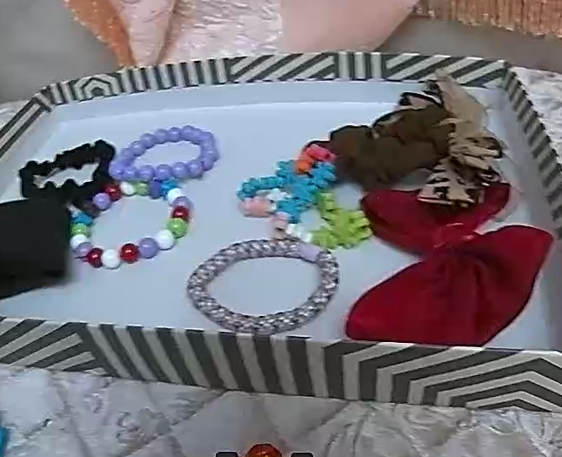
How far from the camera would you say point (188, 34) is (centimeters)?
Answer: 44.4 centimeters.
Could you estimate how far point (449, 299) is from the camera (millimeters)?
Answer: 187 millimeters.
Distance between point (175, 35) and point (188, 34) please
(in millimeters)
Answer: 12 millimeters.
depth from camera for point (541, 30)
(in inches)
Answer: 13.9 inches.
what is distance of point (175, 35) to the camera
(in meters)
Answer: 0.446 meters.
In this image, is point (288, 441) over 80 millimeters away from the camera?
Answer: Yep.
